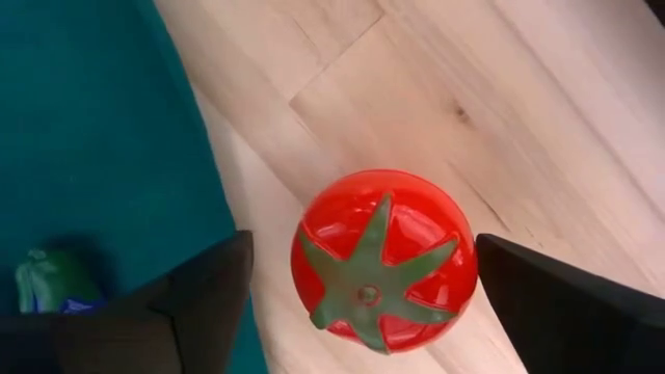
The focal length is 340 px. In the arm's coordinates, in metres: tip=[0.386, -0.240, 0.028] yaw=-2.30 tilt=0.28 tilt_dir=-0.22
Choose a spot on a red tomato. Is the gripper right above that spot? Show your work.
Red tomato: pixel (384, 268)
Where the gripper would land: (362, 248)
Offset right in the picture ≈ 0.006 m
Offset up in the picture ≈ 0.000 m
Picture right, in the arm's axes = (cos(yaw), sin(yaw)) = (cos(-2.30), sin(-2.30)) = (-0.666, -0.746)
Picture up, in the arm's axes = (-sin(yaw), cos(yaw)) = (0.746, -0.666)
Move = offset right * picture right + offset up * picture up = 0.006 * (-0.666, -0.746) + 0.000 * (0.746, -0.666) = (-0.004, -0.004) m
Goal = tip + move = (0.386, -0.240) + (-0.004, -0.004) = (0.382, -0.244) m
Distance to move = sqrt((-0.004)^2 + (-0.004)^2) = 0.006 m
Lined up (within 0.02 m)? 0.006 < 0.02, so yes
